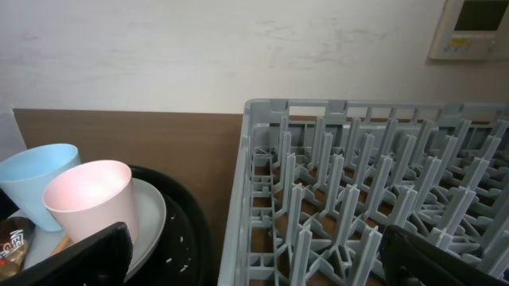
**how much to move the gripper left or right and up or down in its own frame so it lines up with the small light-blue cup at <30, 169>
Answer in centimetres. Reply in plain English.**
To line the gripper up with the small light-blue cup at <30, 169> in its own frame, it should move 26.4 centimetres left and 8.4 centimetres down.

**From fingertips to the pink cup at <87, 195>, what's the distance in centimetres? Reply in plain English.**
Measured at the fingertips, my distance to the pink cup at <87, 195> is 26.2 centimetres.

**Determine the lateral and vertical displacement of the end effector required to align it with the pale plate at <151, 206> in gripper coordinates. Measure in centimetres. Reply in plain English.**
The in-plane displacement from the gripper axis to the pale plate at <151, 206> amounts to 13.2 centimetres left and 14.3 centimetres down.

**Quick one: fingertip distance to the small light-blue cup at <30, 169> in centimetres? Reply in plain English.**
The distance separating the small light-blue cup at <30, 169> from the fingertips is 33.6 centimetres.

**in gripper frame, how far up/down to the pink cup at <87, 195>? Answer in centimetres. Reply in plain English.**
For the arm to point straight at the pink cup at <87, 195>, its up/down shift in the gripper's own frame is 10.0 centimetres down.

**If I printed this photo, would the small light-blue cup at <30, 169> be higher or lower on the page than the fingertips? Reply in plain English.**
The small light-blue cup at <30, 169> is higher in the photo.

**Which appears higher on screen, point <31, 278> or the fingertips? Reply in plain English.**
In the photo, the fingertips appear higher than point <31, 278>.

